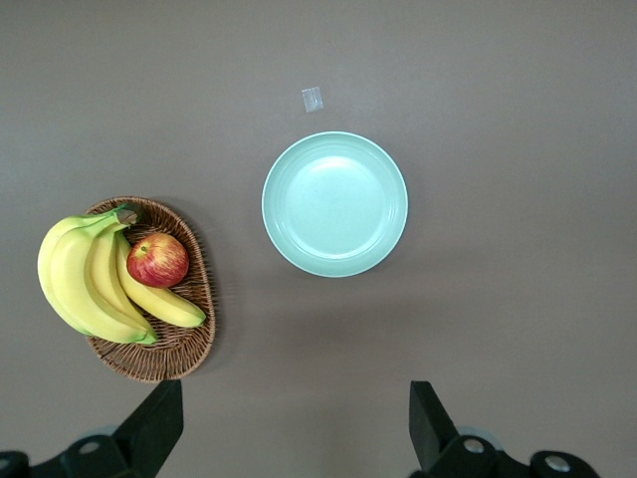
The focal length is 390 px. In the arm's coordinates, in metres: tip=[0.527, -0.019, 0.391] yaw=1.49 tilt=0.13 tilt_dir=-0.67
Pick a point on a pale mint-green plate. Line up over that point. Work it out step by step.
Pale mint-green plate: pixel (334, 191)
Going straight down, the gripper lands at: (333, 233)
Offset right in the image ≈ 0.001 m
Offset up in the image ≈ 0.058 m
Image right, in the arm's axes = (cos(yaw), sin(yaw)) = (cos(1.49), sin(1.49)) = (0.081, 0.997)
Image up, in the arm's axes = (-sin(yaw), cos(yaw)) = (-0.997, 0.081)
Move = offset right × image right + offset up × image up = 0.001 × (0.081, 0.997) + 0.058 × (-0.997, 0.081) = (-0.058, 0.006) m
Goal = tip + move = (0.527, -0.019) + (-0.058, 0.006) = (0.469, -0.013) m
Length of the move = √((-0.058)² + 0.006²) = 0.058 m
Lined up before the move (within 0.02 m)? 0.058 ≥ 0.02, so no
